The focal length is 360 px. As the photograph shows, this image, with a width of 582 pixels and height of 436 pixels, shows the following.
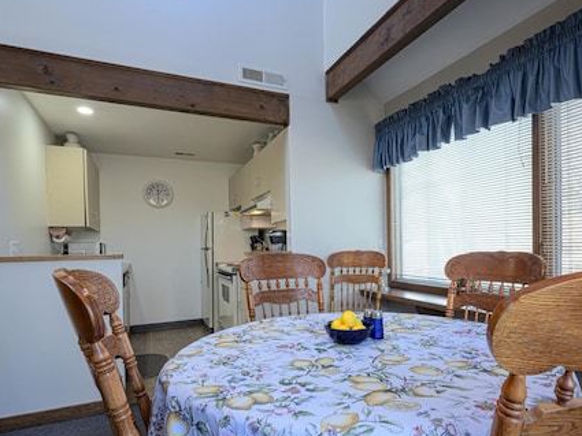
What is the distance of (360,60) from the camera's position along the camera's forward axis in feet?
8.62

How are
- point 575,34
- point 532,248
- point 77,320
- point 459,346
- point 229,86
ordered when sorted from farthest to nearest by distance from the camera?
point 229,86 > point 532,248 > point 575,34 > point 459,346 > point 77,320

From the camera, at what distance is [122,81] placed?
260 centimetres

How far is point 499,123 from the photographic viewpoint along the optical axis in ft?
6.79

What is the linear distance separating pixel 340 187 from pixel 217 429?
2.61 metres

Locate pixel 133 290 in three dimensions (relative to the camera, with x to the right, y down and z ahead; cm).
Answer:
(-200, 95, 482)

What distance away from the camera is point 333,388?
2.61 ft

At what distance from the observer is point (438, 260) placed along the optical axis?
2712mm

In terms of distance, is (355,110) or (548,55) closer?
(548,55)

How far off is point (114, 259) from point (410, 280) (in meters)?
2.30

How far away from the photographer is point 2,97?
2617mm

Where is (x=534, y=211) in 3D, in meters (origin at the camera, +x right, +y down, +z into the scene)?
(1.40, -0.04, 1.95)

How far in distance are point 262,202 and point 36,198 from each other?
1.92 meters

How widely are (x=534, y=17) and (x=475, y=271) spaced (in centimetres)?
154

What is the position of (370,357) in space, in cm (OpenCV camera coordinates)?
(24, 41, 102)

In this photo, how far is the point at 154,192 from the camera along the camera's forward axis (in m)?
5.05

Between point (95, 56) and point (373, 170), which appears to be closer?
point (95, 56)

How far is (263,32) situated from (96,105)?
5.18 feet

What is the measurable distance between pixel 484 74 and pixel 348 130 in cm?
124

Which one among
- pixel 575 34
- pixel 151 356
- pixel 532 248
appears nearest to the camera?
pixel 575 34

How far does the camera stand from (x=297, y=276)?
1918mm

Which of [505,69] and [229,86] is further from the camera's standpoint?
[229,86]

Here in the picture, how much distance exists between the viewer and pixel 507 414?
1.38ft
